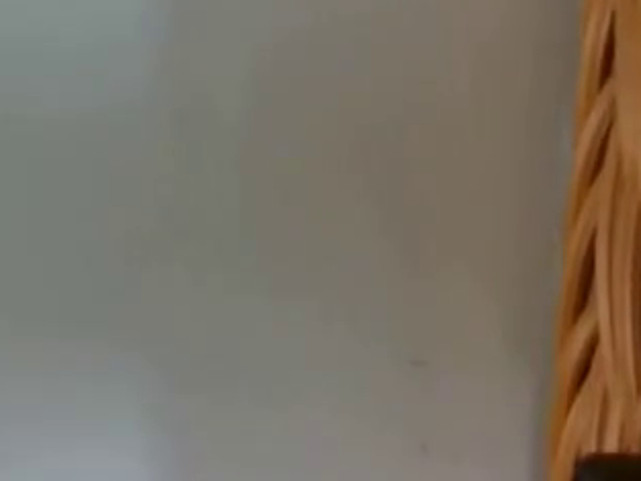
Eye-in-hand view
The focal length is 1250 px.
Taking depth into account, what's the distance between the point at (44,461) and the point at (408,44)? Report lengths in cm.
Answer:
6.0 centimeters
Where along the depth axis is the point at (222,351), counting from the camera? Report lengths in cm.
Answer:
13.8 centimeters
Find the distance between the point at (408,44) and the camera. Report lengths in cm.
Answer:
13.9 centimeters
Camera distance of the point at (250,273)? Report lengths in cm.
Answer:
13.7 centimeters
